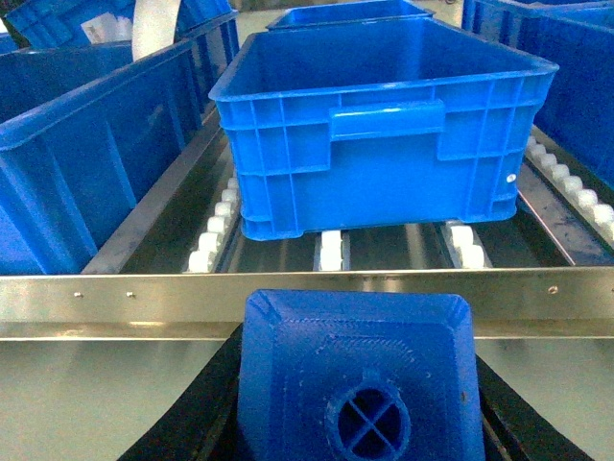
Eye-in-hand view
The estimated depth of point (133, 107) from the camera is 50.0 centimetres.
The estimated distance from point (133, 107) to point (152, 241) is 18.8 centimetres.
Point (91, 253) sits 41.2 centimetres from the camera.
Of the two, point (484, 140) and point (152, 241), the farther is point (152, 241).
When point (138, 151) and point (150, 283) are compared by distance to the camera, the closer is point (150, 283).
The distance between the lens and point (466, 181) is 40.0 centimetres.
